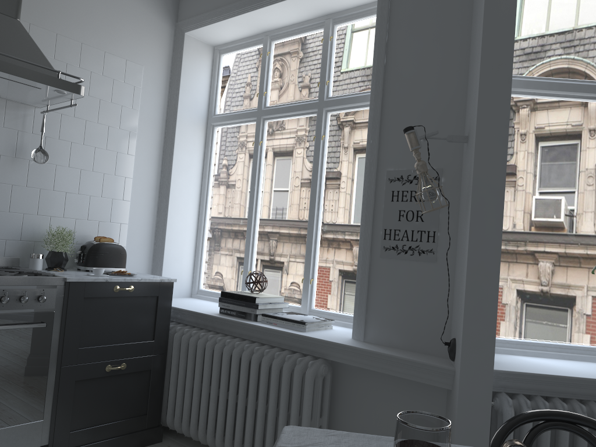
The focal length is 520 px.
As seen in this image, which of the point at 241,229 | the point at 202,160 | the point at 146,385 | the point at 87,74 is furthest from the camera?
the point at 202,160

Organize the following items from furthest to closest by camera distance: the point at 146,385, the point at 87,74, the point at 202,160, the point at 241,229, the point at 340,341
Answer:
the point at 202,160
the point at 241,229
the point at 87,74
the point at 146,385
the point at 340,341

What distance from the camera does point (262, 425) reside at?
280 centimetres

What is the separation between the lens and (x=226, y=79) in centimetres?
413

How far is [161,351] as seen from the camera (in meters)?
3.26

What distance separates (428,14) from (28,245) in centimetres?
270

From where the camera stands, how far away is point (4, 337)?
2546 millimetres

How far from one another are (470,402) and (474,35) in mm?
1615

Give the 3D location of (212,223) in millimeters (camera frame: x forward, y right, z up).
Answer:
(4081, -679, 2)

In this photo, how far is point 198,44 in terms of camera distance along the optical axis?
4.07 meters

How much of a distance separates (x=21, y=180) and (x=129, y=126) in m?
0.86

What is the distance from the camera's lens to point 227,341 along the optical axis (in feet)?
9.91

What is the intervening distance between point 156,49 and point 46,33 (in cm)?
82

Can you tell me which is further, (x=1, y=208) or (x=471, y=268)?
(x=1, y=208)

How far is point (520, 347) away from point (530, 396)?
363 millimetres

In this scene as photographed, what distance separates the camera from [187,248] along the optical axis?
405cm

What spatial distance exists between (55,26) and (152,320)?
1.97 meters

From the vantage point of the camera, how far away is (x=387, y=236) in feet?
8.76

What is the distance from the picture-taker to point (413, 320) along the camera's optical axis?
2538mm

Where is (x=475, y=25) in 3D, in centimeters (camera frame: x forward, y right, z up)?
(236, 81, 90)

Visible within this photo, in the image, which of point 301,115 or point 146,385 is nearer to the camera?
point 146,385

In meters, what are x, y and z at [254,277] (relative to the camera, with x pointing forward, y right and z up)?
(3.74, -0.32, -0.39)

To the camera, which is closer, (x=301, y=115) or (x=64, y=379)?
(x=64, y=379)
